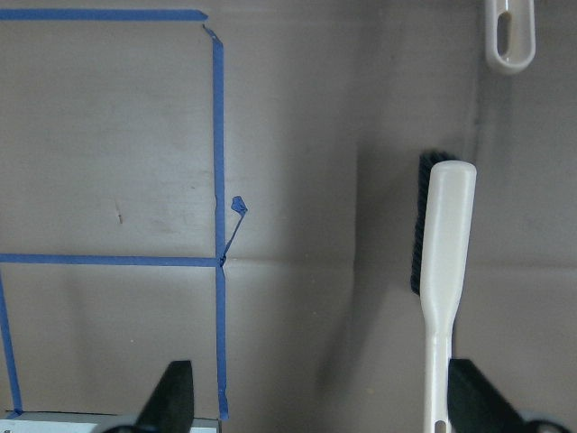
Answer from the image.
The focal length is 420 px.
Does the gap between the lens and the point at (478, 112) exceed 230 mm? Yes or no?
yes
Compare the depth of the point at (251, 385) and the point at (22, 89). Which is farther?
point at (251, 385)
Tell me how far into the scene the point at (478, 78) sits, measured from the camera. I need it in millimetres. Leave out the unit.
389
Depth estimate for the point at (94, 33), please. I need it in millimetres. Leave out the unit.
388
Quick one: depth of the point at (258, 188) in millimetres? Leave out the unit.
418
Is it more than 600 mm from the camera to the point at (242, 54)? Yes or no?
no
